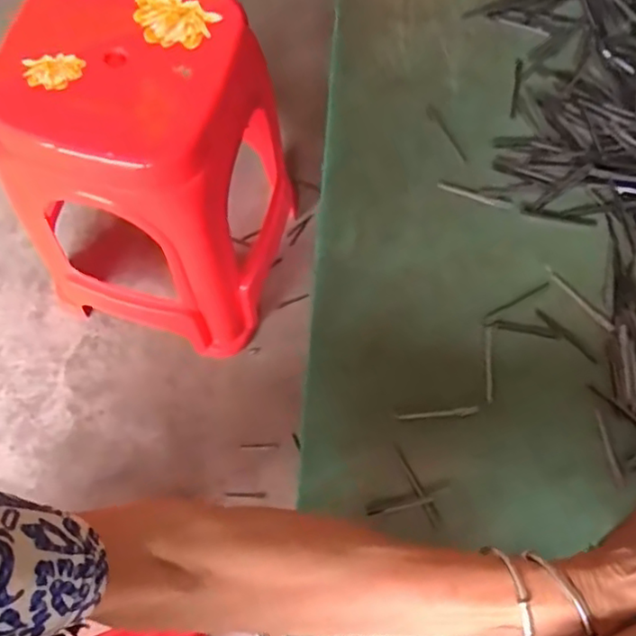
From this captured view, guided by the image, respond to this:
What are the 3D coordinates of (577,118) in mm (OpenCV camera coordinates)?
(233, -176, 617)

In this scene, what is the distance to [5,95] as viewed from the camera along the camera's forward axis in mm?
772

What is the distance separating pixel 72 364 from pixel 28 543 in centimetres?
93.8

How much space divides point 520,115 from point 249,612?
50.5cm

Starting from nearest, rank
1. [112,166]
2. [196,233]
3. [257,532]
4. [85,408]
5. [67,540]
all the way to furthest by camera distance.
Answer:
[67,540], [257,532], [112,166], [196,233], [85,408]

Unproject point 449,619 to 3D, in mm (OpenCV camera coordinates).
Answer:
(72, 167, 331)

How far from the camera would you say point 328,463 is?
488mm

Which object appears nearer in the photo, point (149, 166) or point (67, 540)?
point (67, 540)

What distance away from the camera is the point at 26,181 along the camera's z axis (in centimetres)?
84.6

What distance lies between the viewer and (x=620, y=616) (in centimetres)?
32.3

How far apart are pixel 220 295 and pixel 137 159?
1.043ft

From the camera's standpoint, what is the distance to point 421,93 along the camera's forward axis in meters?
0.62

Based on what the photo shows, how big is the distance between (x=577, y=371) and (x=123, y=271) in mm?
929

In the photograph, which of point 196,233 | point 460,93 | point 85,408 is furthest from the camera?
point 85,408

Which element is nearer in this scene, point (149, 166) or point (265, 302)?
point (149, 166)

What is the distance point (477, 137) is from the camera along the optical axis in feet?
2.00

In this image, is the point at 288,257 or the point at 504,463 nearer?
the point at 504,463

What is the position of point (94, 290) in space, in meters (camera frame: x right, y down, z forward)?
(-0.381, -0.042, 1.047)

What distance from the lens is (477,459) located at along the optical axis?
500 millimetres

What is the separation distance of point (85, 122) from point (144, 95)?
0.08 meters

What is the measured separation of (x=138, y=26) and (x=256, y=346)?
1.768 feet

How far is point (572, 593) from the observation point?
0.32 m

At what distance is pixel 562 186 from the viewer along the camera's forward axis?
23.14 inches
